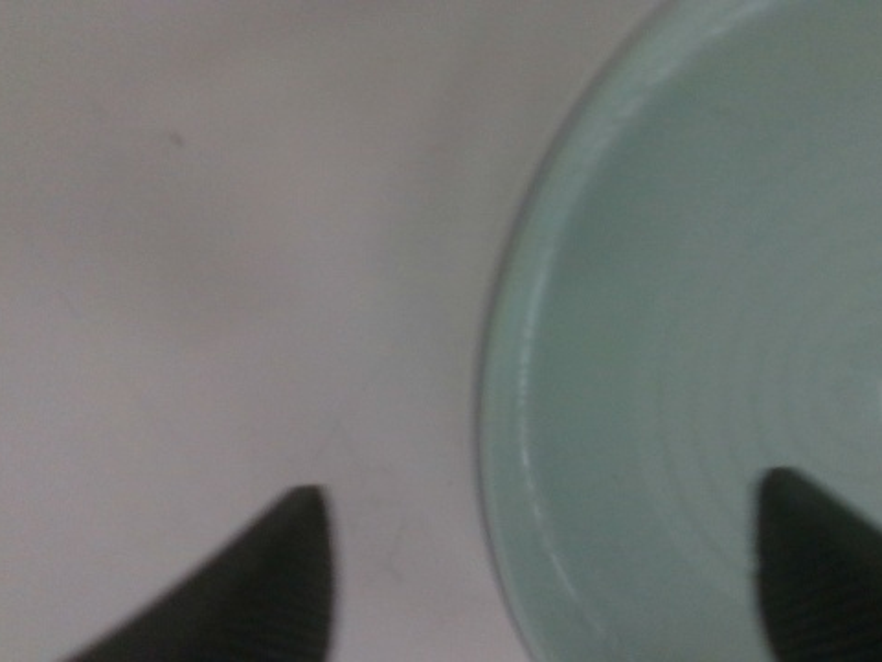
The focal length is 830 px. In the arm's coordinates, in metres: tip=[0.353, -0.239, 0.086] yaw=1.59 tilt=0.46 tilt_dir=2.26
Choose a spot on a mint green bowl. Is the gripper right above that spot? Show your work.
Mint green bowl: at (807, 282)
Where the gripper would land: (456, 472)
Gap right in the picture: about 0.081 m
Gap up in the picture: about 0.034 m
Picture right, in the arm's axes = (cos(yaw), sin(yaw)) = (cos(1.59), sin(1.59)) = (-0.019, 1.000)
Picture up, in the arm's axes = (-sin(yaw), cos(yaw)) = (-1.000, -0.019)
Move = gap right * picture right + gap up * picture up = 0.081 * (-0.019, 1.000) + 0.034 * (-1.000, -0.019) = (-0.036, 0.080) m
Goal = tip + move = (0.353, -0.239) + (-0.036, 0.080) = (0.317, -0.159) m
Distance to move = sqrt((-0.036)^2 + 0.080^2) = 0.088 m
Lined up (within 0.02 m)? 0.088 >= 0.02, so no
